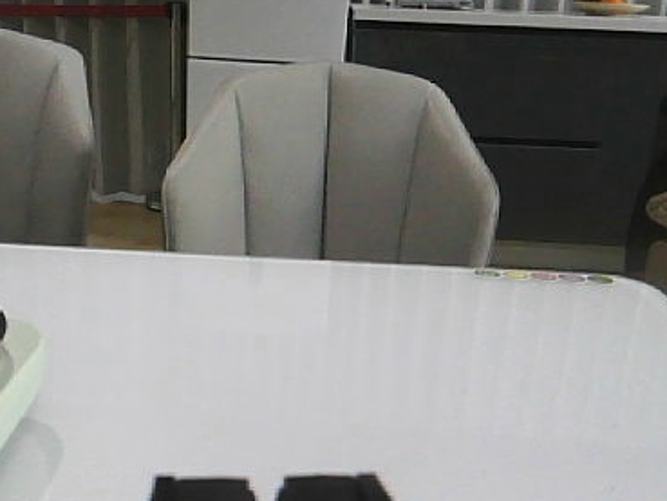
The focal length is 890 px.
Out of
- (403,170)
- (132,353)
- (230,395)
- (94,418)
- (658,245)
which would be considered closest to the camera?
(94,418)

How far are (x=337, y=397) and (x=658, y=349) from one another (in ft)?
0.965

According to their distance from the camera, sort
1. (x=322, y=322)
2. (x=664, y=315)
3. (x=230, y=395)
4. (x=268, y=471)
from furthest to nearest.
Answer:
(x=664, y=315), (x=322, y=322), (x=230, y=395), (x=268, y=471)

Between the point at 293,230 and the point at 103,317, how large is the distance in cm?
63.7

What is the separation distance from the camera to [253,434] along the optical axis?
0.561 meters

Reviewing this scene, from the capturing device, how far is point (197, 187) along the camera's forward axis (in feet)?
4.157

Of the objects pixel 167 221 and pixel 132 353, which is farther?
pixel 167 221

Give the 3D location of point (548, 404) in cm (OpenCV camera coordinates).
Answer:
(15.1, 10.9, 64.2)

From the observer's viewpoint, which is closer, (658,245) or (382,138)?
(382,138)

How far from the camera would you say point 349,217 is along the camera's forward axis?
4.455ft

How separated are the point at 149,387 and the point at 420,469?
0.201 metres

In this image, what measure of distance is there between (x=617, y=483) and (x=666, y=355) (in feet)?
0.769

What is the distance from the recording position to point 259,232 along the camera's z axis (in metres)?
1.333

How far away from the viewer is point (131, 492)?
0.486 metres

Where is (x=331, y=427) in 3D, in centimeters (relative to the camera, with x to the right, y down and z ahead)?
(-0.1, 11.6, 58.0)

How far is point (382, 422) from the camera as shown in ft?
1.950

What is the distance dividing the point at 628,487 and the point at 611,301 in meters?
0.353

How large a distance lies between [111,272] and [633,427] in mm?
486

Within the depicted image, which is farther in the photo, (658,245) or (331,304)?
(658,245)

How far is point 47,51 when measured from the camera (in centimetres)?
158.3

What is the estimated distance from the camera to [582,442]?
23.15 inches

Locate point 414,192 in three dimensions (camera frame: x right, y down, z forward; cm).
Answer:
(11.8, -8.4, 132.9)

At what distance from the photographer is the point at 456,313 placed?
807mm
